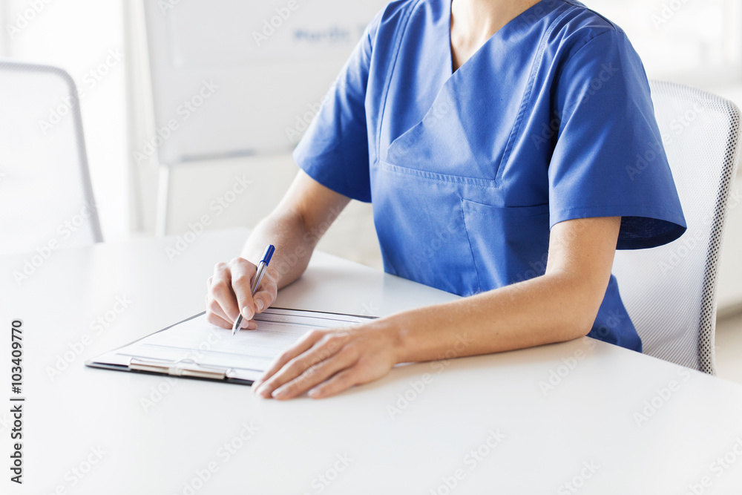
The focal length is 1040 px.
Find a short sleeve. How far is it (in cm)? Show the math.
Pixel: (612, 147)
Edges: (588, 41), (634, 248)
Size in pixels = √((634 - 588)² + (248 - 41)²) = 212 px
True size ≈ 23.8 cm
Distance from the camera = focal length × true size / size in pixels = 1040 × 23.8 / 212 = 116.8 cm
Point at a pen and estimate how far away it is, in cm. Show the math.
Pixel: (256, 280)
Edges: (233, 335), (272, 244)
Size in pixels = √((272 - 233)² + (335 - 244)²) = 99 px
True size ≈ 11.8 cm
Distance from the camera = focal length × true size / size in pixels = 1040 × 11.8 / 99 = 124.0 cm
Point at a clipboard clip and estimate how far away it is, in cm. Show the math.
Pixel: (179, 368)
Edges: (129, 363), (226, 373)
Size in pixels = √((226 - 129)² + (373 - 363)²) = 98 px
True size ≈ 9.8 cm
Distance from the camera = focal length × true size / size in pixels = 1040 × 9.8 / 98 = 104.0 cm
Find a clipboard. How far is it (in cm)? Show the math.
Pixel: (225, 347)
Edges: (85, 365), (372, 318)
Size in pixels = √((372 - 85)² + (365 - 318)²) = 291 px
True size ≈ 30.5 cm
Distance from the camera = focal length × true size / size in pixels = 1040 × 30.5 / 291 = 109.0 cm
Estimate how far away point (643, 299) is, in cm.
141.1
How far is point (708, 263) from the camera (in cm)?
132.4
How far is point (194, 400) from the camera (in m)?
0.995
